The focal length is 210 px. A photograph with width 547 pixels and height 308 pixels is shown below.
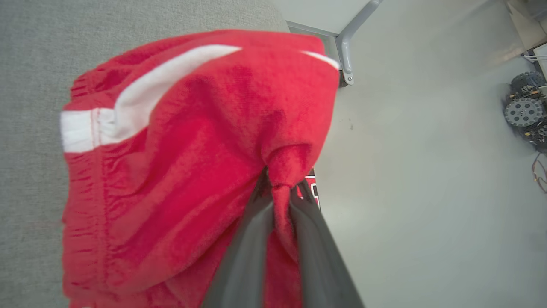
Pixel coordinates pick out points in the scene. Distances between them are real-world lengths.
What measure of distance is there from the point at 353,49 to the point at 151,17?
0.920 metres

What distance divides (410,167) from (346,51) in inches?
19.69

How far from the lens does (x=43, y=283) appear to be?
0.134 meters

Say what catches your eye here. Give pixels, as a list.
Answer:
- wheeled machine [523, 113]

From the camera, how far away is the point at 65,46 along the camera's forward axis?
17.0 centimetres

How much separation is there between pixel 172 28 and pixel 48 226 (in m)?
0.205

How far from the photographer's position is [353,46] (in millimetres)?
935

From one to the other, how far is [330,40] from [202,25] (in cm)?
71.2

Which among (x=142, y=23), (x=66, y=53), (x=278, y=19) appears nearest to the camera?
(x=66, y=53)

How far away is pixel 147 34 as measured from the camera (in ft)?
0.670

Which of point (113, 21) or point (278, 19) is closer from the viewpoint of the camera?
point (113, 21)

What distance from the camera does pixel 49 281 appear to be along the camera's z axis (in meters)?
0.136

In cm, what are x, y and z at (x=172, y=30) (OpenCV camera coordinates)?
(-10.6, -12.9, 21.8)

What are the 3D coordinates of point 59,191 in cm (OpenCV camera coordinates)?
(-15.6, 2.8, 14.7)

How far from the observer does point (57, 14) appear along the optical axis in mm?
172

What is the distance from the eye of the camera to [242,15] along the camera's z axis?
27.2 centimetres

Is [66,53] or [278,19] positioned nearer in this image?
[66,53]

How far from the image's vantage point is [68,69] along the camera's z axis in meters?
0.167
